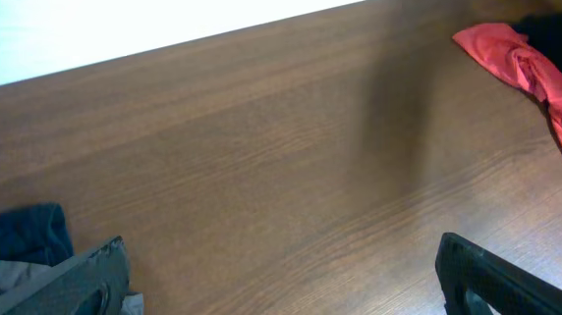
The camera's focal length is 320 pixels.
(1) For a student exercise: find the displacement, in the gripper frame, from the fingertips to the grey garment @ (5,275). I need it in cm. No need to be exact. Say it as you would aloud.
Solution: Left: twenty-eight centimetres; down: nineteen centimetres; forward: fifteen centimetres
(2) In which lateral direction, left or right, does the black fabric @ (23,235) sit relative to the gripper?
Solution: Left
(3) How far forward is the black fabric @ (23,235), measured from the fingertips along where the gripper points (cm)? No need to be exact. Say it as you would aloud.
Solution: Nineteen centimetres
